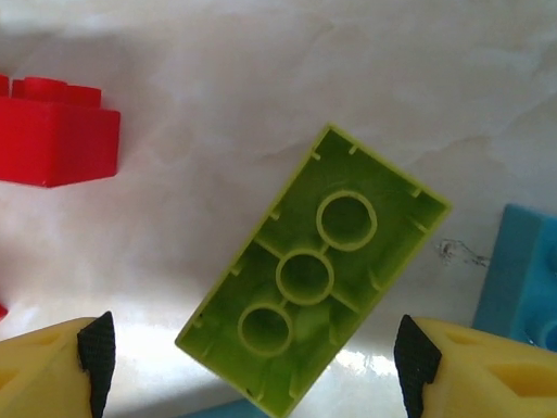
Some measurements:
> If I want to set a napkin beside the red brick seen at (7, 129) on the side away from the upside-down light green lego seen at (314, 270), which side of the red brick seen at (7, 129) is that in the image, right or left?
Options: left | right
left
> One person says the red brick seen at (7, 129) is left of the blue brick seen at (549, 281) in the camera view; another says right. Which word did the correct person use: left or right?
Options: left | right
left
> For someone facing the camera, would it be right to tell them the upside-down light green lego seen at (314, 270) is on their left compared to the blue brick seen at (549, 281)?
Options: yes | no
no
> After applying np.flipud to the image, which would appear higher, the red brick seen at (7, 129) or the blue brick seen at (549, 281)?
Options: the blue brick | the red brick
the blue brick
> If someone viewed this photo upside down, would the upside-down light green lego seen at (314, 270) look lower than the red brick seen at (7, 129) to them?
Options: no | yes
no
